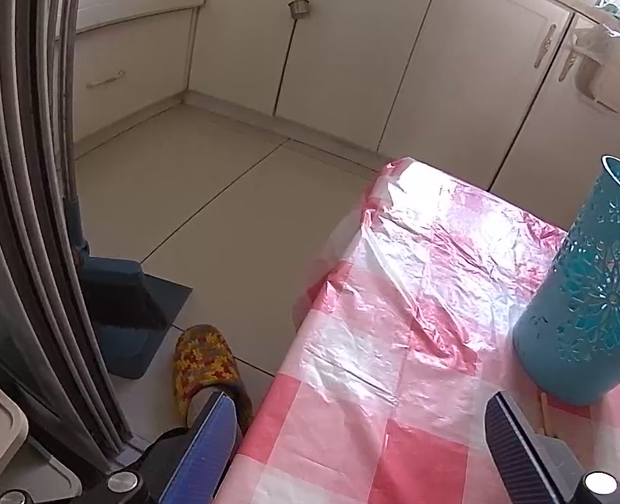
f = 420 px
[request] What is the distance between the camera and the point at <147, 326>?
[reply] around 22.5 inches
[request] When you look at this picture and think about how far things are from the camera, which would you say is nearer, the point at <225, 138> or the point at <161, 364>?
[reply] the point at <161, 364>
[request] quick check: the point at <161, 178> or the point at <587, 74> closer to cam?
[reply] the point at <587, 74>
